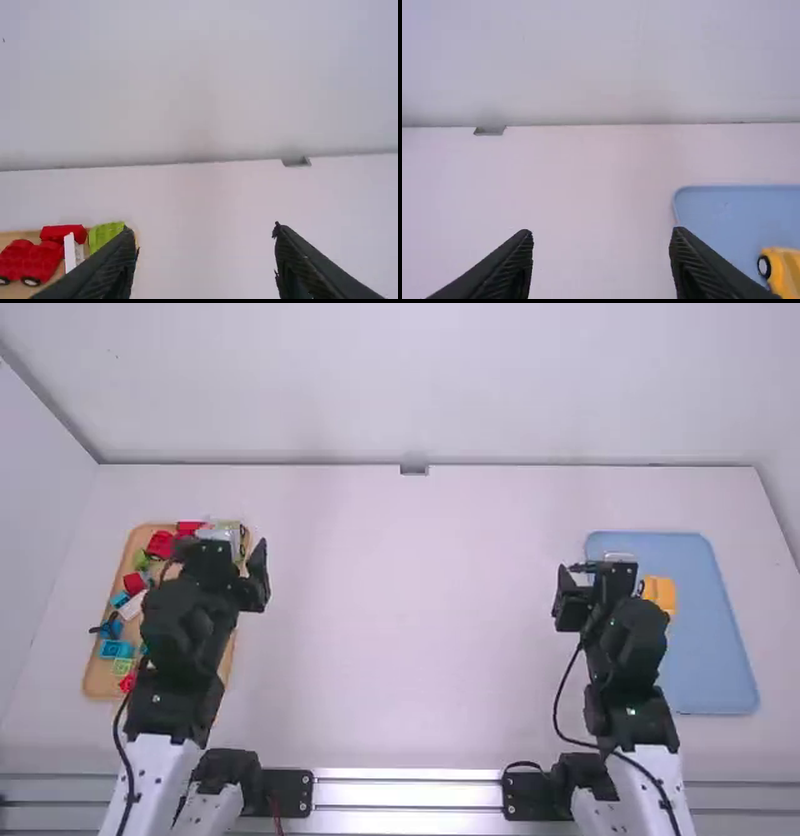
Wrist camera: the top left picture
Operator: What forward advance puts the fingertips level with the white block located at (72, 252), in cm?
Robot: Looks like 18.7 cm.
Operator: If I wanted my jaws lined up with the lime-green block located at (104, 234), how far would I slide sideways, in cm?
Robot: My estimate is 16.5 cm left.
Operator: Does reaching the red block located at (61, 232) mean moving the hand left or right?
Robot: I'd say left.
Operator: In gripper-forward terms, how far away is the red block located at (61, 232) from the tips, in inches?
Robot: 8.9 in forward.
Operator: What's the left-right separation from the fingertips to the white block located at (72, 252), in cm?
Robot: I'd say 19.8 cm left.
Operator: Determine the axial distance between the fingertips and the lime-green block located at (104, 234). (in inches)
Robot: I'd say 9.0 in.
